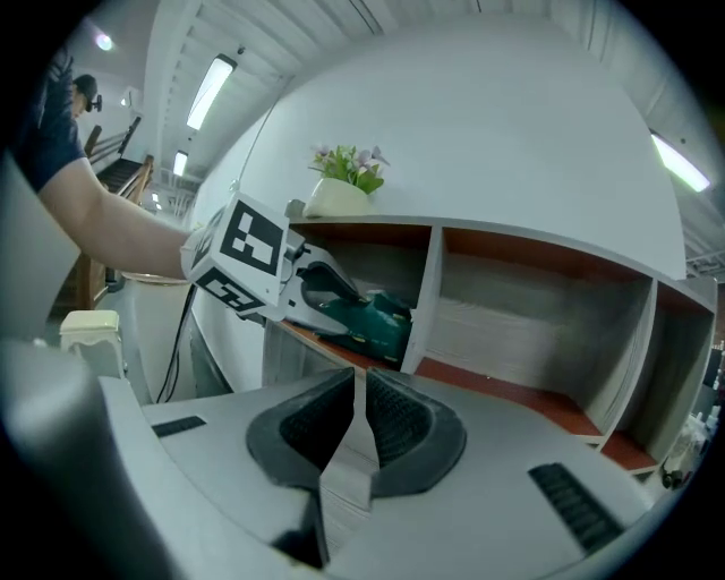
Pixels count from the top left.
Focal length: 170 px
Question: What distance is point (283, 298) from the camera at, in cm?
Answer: 17 cm, roughly.

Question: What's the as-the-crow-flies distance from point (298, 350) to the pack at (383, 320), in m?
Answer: Just about 0.32 m.

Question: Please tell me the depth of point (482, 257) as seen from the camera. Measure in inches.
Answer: About 10 in from the camera.

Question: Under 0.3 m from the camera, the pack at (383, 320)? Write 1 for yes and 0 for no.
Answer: 1

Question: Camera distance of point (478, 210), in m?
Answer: Looks like 0.27 m.

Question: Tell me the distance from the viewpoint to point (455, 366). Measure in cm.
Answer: Estimated at 27 cm.

